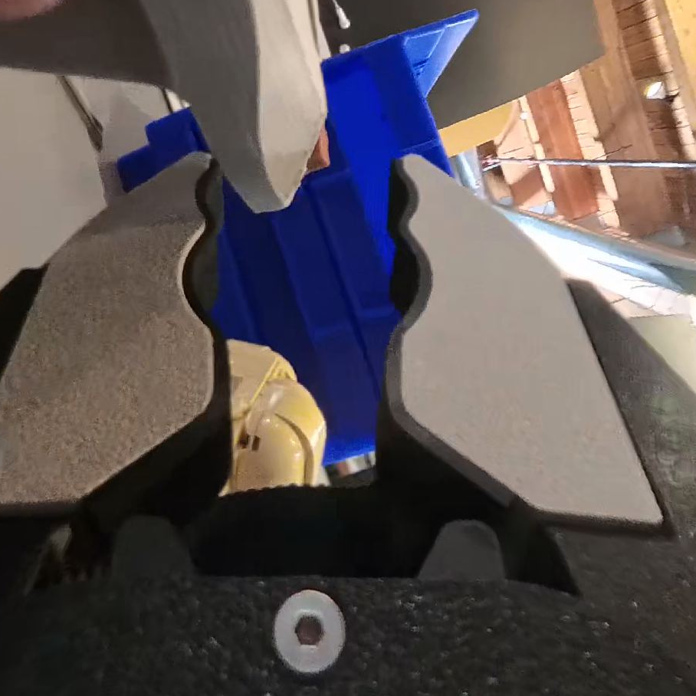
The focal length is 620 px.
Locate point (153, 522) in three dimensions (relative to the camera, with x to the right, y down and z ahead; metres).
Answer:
(-0.019, 0.016, 0.064)

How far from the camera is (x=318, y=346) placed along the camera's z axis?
32.9 centimetres

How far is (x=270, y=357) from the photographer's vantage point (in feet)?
0.816

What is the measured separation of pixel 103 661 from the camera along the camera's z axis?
0.054 meters

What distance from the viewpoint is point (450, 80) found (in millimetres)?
680

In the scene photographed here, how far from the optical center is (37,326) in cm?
8.2

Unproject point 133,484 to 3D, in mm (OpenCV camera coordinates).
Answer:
(-23, 14, 69)

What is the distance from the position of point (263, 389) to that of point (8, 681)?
182 mm

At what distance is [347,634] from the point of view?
0.188 feet

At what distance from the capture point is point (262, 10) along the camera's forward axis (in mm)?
63

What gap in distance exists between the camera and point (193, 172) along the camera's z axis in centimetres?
11.1
